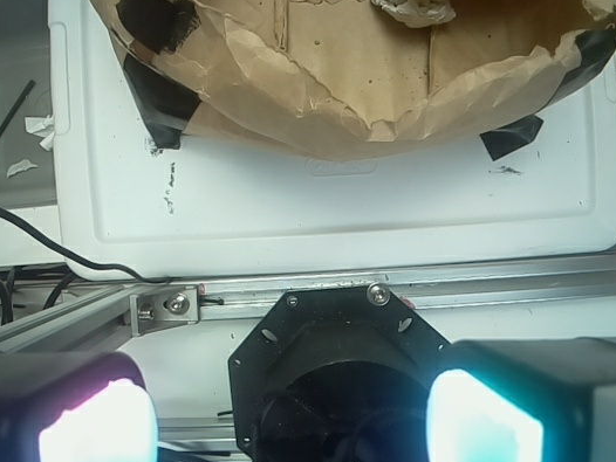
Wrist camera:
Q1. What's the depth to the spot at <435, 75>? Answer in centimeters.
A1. 28.4 cm

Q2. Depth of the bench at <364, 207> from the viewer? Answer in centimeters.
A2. 28.1 cm

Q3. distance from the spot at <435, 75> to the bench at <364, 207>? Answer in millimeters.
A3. 108 mm

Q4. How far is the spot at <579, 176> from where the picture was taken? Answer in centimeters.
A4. 28.3 cm

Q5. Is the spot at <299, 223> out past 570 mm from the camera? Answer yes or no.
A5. No

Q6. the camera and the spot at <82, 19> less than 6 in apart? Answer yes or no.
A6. No

